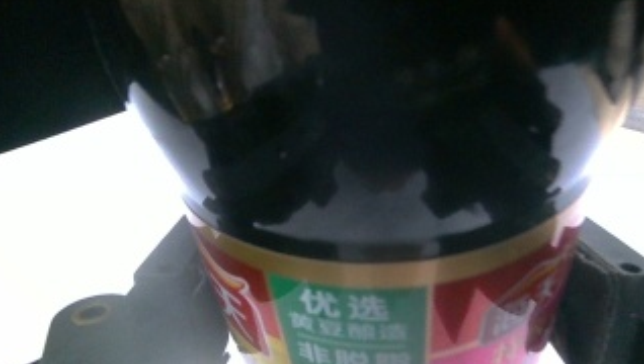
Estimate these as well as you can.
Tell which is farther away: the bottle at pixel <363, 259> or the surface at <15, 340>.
The surface at <15, 340>.

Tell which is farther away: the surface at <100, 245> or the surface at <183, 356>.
The surface at <100, 245>.

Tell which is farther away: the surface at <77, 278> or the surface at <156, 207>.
The surface at <156, 207>.

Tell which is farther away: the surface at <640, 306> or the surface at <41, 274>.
The surface at <41, 274>.

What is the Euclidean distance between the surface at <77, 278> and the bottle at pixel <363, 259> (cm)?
About 24.3 cm.

